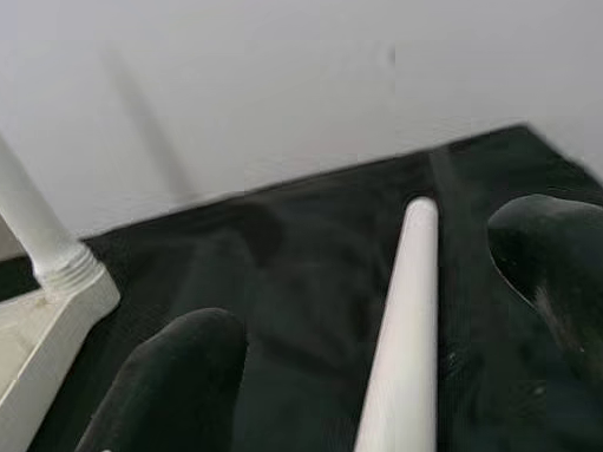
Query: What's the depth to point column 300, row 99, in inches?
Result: Point column 300, row 99 sits about 20.2 inches away.
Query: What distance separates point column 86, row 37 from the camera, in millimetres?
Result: 523 millimetres, roughly.
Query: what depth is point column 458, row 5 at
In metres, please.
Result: 0.458 metres.
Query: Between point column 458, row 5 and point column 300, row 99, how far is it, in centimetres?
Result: Estimated: 17.9 centimetres.
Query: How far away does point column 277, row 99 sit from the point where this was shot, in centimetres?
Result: Looks like 51.7 centimetres.
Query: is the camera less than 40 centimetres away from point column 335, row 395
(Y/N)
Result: Y
